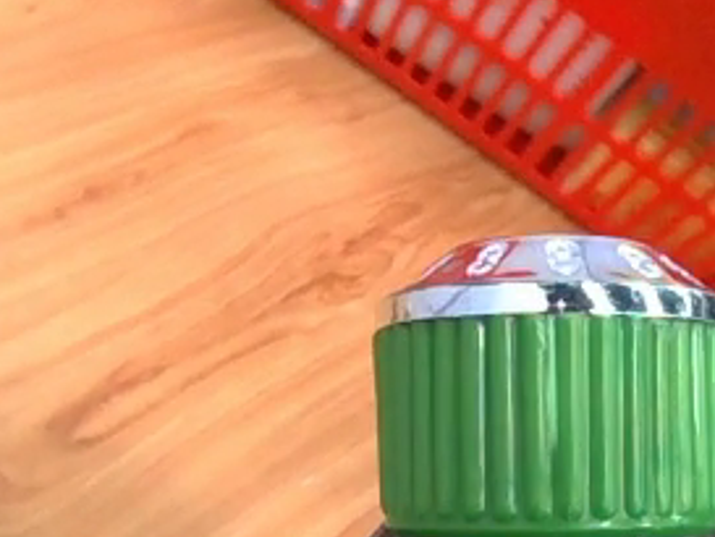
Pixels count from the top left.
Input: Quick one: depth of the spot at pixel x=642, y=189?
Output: about 549mm
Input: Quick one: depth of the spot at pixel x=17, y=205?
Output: about 469mm
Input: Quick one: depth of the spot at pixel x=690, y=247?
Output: about 553mm
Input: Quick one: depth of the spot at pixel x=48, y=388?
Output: about 430mm
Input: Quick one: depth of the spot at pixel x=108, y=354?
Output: about 446mm
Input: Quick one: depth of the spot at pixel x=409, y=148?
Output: about 571mm
